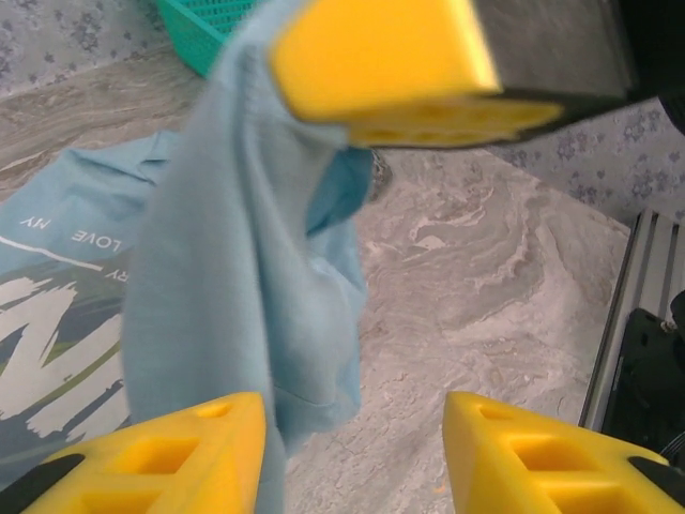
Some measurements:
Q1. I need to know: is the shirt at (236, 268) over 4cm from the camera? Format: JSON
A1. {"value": true}

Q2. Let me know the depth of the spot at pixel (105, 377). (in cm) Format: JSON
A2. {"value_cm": 31.0}

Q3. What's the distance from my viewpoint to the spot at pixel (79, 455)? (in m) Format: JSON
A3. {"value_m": 0.065}

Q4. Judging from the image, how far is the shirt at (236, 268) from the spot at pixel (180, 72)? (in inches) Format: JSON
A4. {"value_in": 23.7}

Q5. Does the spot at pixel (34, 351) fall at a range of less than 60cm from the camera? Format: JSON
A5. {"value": true}

